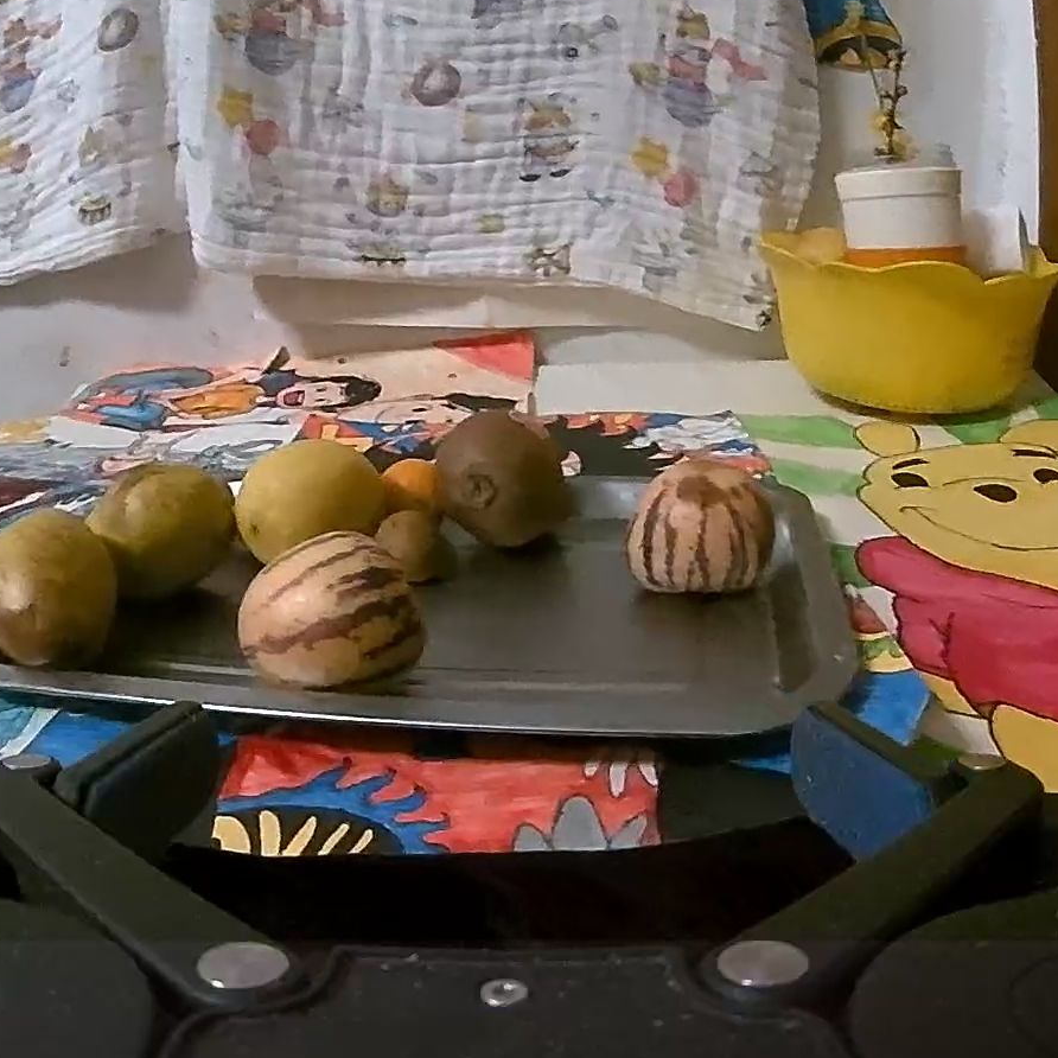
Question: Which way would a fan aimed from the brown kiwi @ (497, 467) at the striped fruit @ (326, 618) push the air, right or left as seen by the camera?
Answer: Left.

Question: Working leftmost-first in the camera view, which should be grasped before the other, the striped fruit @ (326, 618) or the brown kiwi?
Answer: The striped fruit.

